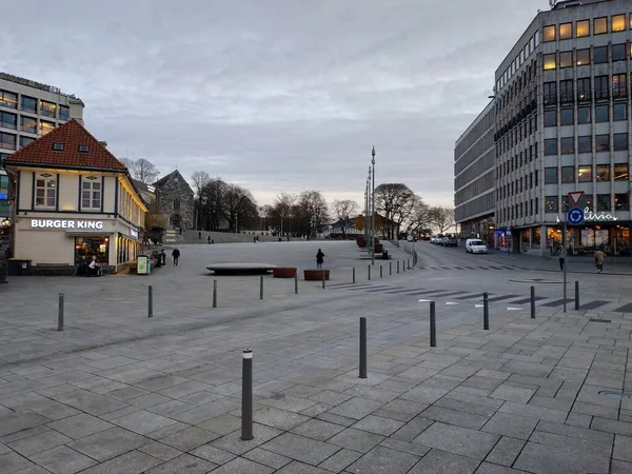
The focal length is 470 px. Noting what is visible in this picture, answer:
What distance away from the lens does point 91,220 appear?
30297 millimetres

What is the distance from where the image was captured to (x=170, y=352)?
864cm

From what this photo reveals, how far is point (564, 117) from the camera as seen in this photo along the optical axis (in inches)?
2002

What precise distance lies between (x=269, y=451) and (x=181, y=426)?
120 centimetres

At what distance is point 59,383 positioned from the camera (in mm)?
6668

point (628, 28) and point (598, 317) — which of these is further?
point (628, 28)

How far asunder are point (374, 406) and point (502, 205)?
66.4 meters

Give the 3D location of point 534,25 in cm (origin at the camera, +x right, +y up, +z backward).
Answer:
(2487, 2403, -5303)

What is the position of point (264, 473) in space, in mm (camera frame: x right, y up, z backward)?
(-440, -2037, -4016)

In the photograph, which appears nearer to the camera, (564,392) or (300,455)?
(300,455)

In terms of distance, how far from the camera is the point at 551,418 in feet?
17.3

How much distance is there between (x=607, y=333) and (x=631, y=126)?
47569 mm

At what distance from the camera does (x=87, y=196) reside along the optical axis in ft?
99.9

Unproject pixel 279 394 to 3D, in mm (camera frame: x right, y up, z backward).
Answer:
(-477, -2068, -6121)

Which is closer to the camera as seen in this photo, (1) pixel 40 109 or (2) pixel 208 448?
(2) pixel 208 448

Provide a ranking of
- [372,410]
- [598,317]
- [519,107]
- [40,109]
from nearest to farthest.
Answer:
[372,410]
[598,317]
[519,107]
[40,109]

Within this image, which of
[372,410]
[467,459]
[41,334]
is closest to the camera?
[467,459]

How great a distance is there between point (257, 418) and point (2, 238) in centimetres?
6274

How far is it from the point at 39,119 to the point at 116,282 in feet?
187

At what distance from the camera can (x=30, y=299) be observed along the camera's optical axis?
1712 centimetres

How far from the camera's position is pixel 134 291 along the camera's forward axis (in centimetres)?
2088

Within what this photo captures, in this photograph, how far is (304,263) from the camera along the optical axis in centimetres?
4469

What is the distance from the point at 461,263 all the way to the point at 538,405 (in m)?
38.4
